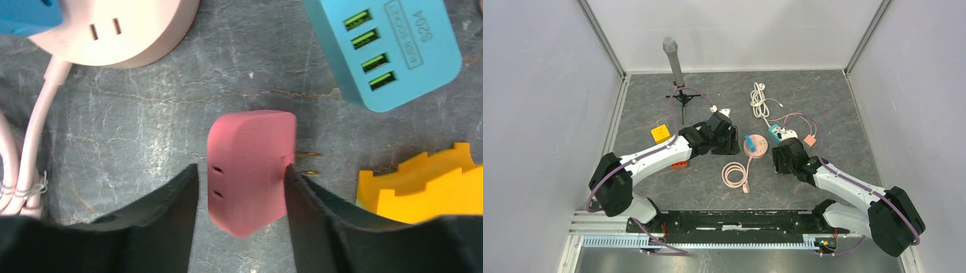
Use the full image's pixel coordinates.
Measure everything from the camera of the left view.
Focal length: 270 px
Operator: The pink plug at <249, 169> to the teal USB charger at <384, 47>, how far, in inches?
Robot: 3.4 inches
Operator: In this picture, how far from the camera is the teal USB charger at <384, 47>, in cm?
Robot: 12.4 centimeters
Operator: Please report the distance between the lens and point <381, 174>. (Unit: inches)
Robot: 6.6 inches
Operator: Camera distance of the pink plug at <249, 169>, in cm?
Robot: 13.1 centimeters
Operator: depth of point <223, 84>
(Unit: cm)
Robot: 16.3 centimeters
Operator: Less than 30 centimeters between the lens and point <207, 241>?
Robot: Yes
